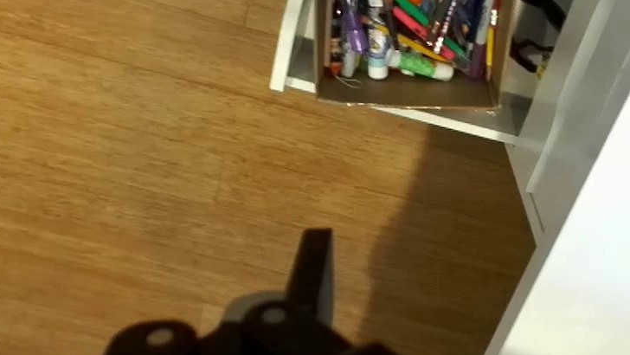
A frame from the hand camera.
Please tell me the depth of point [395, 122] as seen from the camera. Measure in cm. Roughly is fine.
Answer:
131 cm
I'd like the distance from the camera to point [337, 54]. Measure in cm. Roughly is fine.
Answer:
72 cm
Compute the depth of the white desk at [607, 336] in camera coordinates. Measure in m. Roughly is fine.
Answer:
0.57 m
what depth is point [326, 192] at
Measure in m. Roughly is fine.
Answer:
1.41 m
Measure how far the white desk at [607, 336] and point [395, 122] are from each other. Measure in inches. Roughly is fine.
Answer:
31 in
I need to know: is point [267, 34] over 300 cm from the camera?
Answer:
nope
